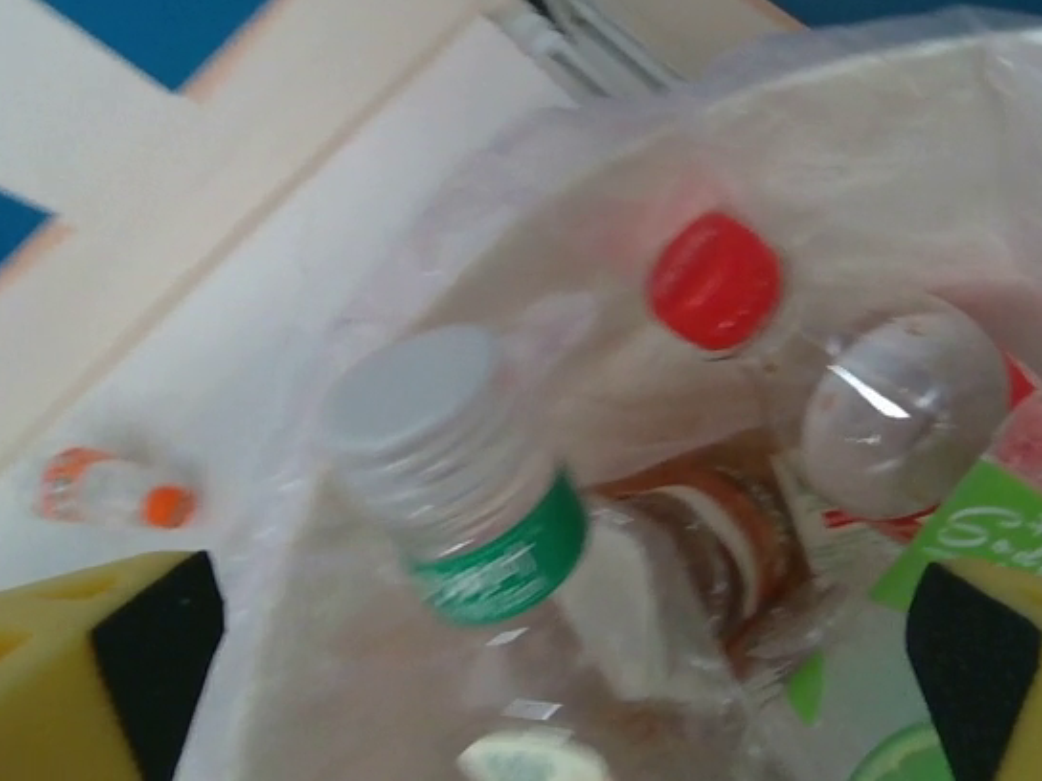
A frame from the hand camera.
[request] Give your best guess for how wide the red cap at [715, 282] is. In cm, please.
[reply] 3.0 centimetres
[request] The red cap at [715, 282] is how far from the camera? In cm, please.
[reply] 17.0 centimetres
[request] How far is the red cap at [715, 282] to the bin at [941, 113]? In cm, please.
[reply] 5.6 centimetres
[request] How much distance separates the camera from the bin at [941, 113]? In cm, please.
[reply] 14.9 centimetres
